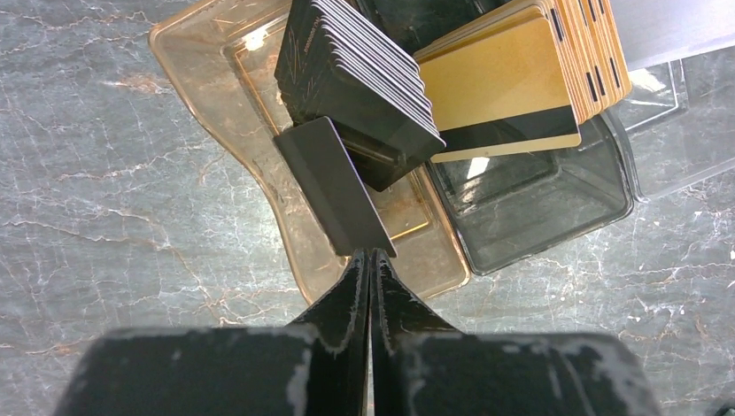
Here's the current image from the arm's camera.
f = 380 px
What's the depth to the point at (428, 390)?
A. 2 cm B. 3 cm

B

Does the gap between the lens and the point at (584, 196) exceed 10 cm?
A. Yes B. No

A

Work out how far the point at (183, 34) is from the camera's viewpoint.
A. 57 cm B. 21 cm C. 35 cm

B

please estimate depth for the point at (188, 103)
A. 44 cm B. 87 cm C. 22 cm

C

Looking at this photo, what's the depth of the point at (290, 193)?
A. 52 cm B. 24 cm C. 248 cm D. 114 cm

B

